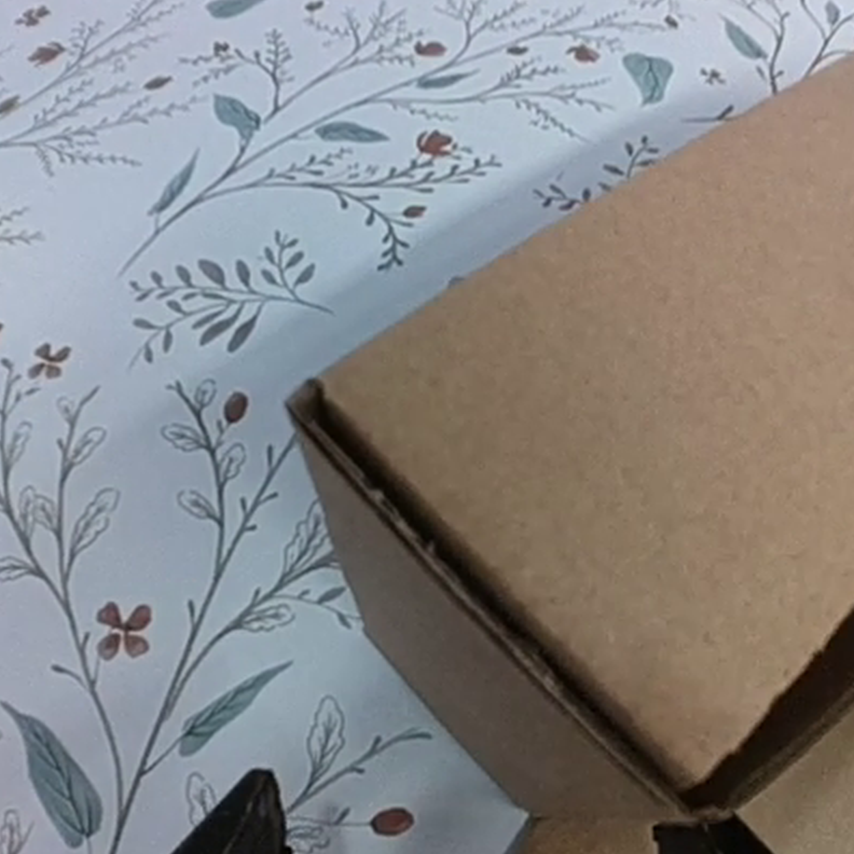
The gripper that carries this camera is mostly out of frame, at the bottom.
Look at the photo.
how far left right up down to get on the box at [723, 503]
A rough figure will do. Don't use digits.
Right by one inch, then up by two inches
